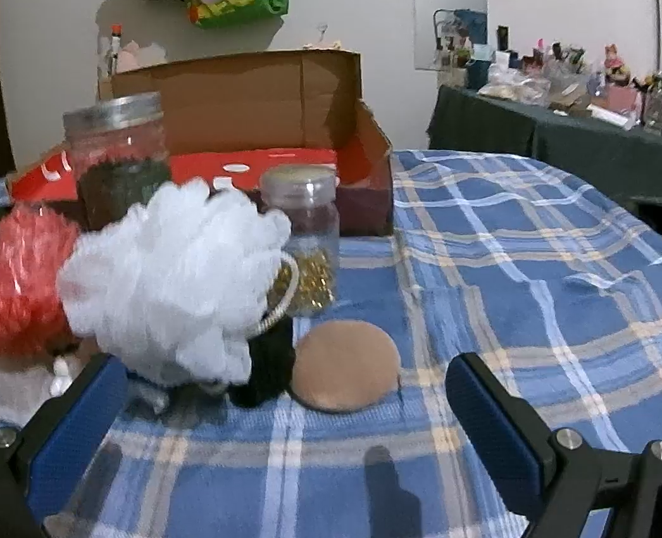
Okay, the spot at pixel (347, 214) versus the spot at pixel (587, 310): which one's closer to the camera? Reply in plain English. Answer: From the camera's viewpoint, the closer of the spot at pixel (347, 214) and the spot at pixel (587, 310) is the spot at pixel (587, 310).
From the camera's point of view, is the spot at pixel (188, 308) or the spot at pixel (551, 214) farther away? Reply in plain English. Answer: Of the spot at pixel (551, 214) and the spot at pixel (188, 308), the more remote from the camera is the spot at pixel (551, 214).
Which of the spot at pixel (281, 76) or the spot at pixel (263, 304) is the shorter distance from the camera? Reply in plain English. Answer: Of the spot at pixel (281, 76) and the spot at pixel (263, 304), nearest the camera position is the spot at pixel (263, 304).
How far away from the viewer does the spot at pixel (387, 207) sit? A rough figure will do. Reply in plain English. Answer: The picture puts the spot at pixel (387, 207) at a depth of 29 centimetres.
